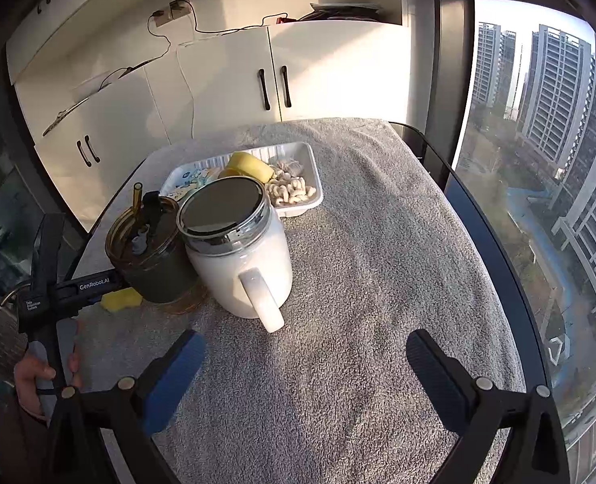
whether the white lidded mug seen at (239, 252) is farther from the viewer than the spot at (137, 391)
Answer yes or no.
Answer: yes
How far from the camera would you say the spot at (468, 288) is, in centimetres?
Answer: 22.9 cm
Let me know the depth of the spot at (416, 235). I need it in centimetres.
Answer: 28.9 cm
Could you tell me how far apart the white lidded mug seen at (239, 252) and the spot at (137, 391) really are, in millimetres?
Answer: 123 mm
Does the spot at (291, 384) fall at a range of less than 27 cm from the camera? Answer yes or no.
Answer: yes
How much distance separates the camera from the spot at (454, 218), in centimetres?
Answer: 30.3 cm
